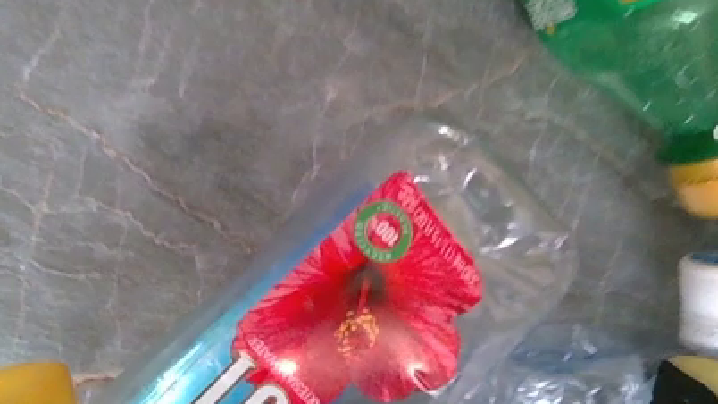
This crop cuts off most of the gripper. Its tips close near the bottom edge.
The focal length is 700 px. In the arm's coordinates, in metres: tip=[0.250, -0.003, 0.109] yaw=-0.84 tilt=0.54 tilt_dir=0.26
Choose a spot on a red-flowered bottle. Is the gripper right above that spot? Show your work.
Red-flowered bottle: at (322, 385)
Spot straight below the gripper: (293, 310)
Offset right in the picture ≈ 0.006 m
Offset up in the picture ≈ -0.016 m
Picture right, in the arm's axes = (cos(yaw), sin(yaw)) = (cos(-0.84), sin(-0.84)) = (0.667, -0.745)
Picture up, in the arm's axes = (-sin(yaw), cos(yaw)) = (0.745, 0.667)
Move = offset right × picture right + offset up × picture up = 0.006 × (0.667, -0.745) + (-0.016) × (0.745, 0.667) = (-0.008, -0.015) m
Target = tip + move = (0.250, -0.003) + (-0.008, -0.015) = (0.242, -0.018) m
Distance to move = √((-0.008)² + (-0.015)²) = 0.017 m
Lined up (within 0.02 m)? 0.017 < 0.02, so yes
